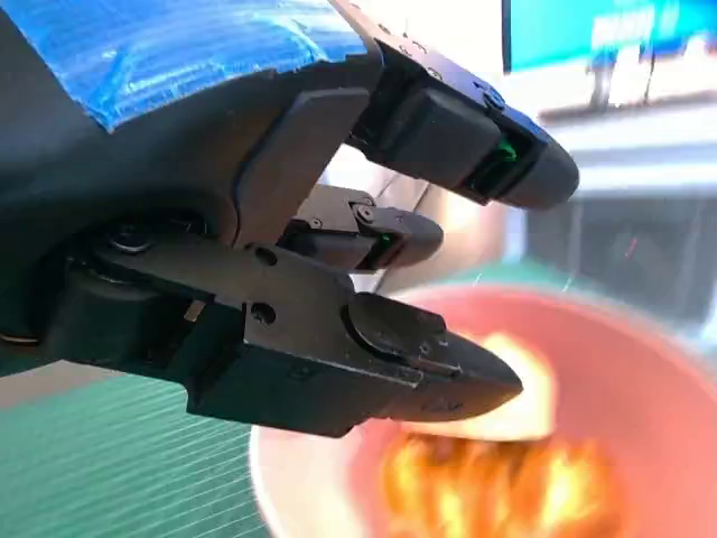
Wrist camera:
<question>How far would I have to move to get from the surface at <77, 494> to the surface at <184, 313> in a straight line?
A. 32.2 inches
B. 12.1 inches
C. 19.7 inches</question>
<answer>B. 12.1 inches</answer>
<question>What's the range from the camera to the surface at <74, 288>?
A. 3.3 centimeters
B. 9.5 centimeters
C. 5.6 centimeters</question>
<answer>C. 5.6 centimeters</answer>
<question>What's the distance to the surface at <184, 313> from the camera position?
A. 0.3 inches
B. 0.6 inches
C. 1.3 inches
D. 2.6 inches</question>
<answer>D. 2.6 inches</answer>
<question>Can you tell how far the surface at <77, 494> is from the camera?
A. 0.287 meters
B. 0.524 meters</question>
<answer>A. 0.287 meters</answer>
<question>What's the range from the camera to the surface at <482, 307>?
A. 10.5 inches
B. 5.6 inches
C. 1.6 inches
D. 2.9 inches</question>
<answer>A. 10.5 inches</answer>
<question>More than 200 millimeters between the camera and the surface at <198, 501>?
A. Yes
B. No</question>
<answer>A. Yes</answer>
